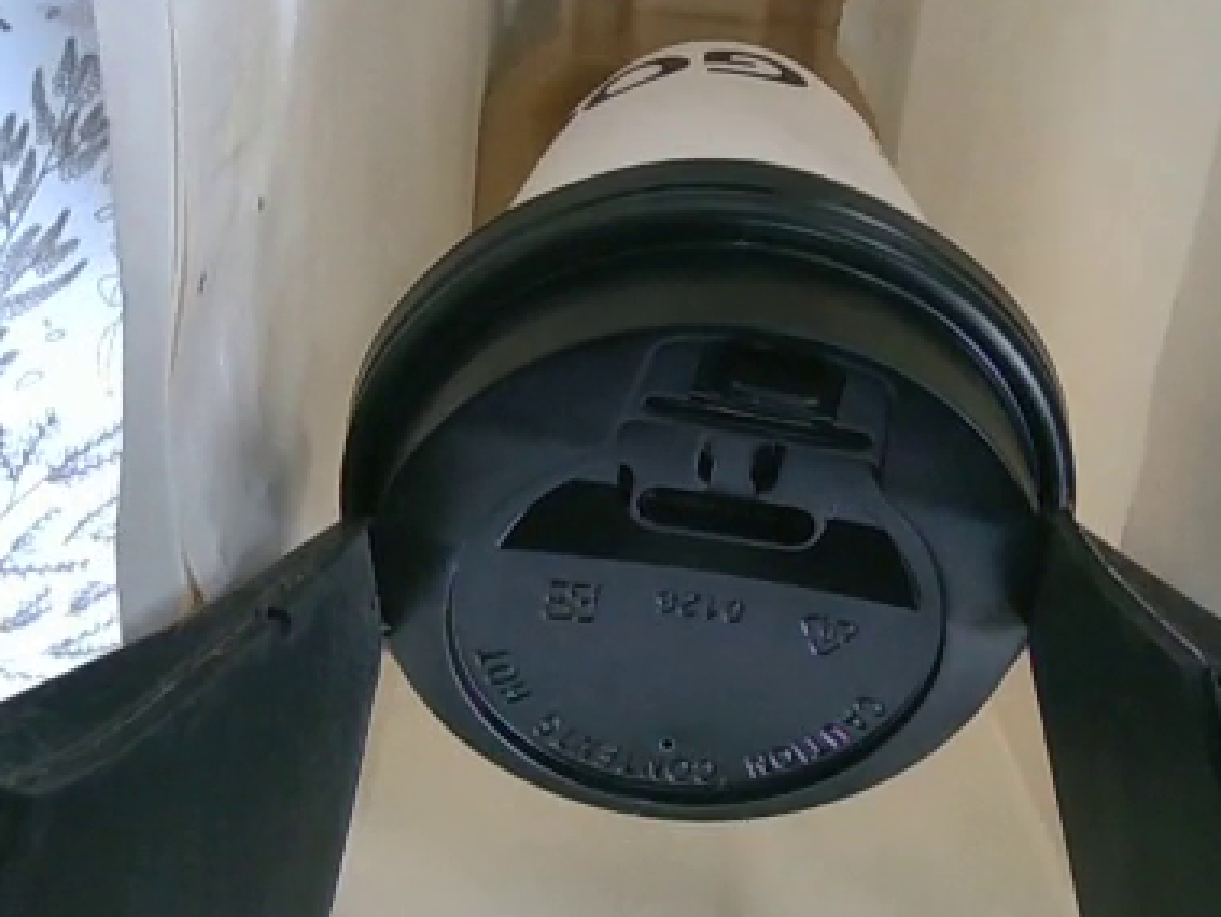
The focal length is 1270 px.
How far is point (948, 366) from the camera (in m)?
0.136
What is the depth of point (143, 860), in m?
0.083
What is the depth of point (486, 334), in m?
0.135
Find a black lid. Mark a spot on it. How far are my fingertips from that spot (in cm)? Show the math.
Where the fingertips would meet: at (709, 542), depth ≈ 14.9 cm
Black lid: at (709, 460), depth ≈ 13.5 cm
Forward = object depth − fingertip depth = 13.5 − 14.9 = -1.4 cm
Right of the fingertips ≈ 0.0 cm
Down from the fingertips ≈ -1.1 cm
Distance = √(forward² + right² + down²) = √((-1.4)² + 0.0² + (-1.1)²) = 1.8 cm
